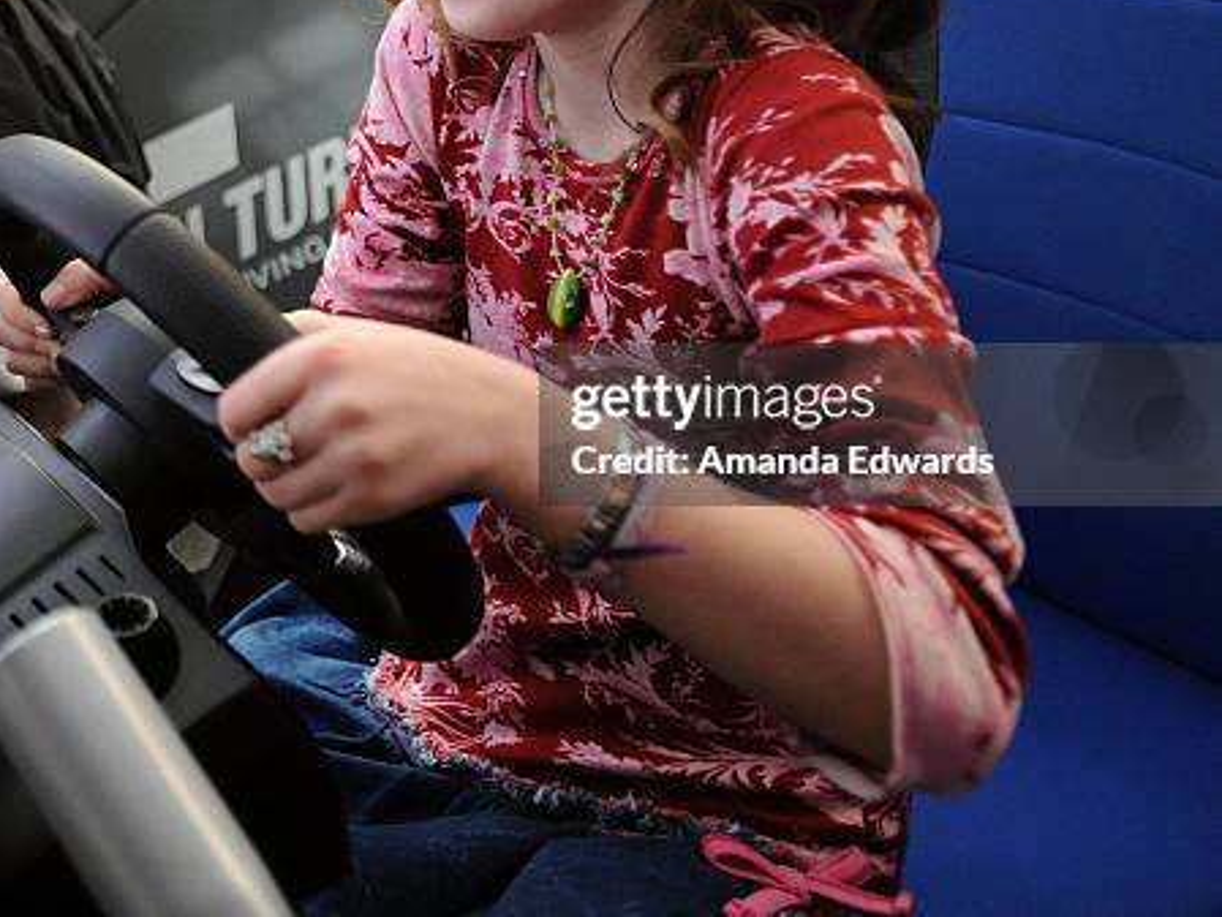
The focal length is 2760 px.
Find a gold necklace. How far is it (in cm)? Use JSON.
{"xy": [564, 270], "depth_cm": 159.3}
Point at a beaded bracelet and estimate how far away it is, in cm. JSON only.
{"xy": [611, 526], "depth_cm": 136.4}
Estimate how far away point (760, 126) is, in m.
1.50
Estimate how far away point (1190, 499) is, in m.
1.71
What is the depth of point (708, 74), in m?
1.55
